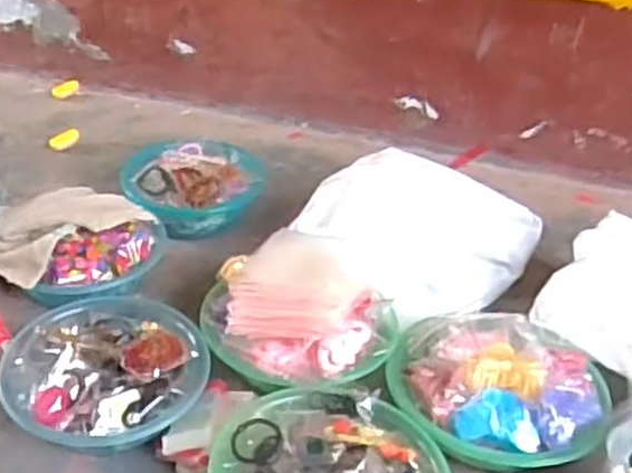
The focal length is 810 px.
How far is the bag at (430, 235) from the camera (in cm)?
119.8
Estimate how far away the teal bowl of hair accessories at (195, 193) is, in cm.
133.0
